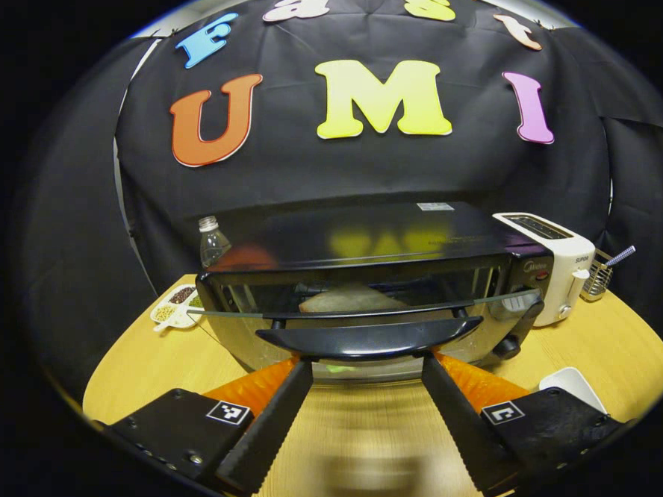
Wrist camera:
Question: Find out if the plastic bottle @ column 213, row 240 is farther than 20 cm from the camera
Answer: yes

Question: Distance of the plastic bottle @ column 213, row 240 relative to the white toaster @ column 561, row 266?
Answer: About 48.8 cm.

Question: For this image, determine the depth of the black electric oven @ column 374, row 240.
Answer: Maybe 20.2 cm.

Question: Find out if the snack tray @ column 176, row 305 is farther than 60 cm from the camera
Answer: no

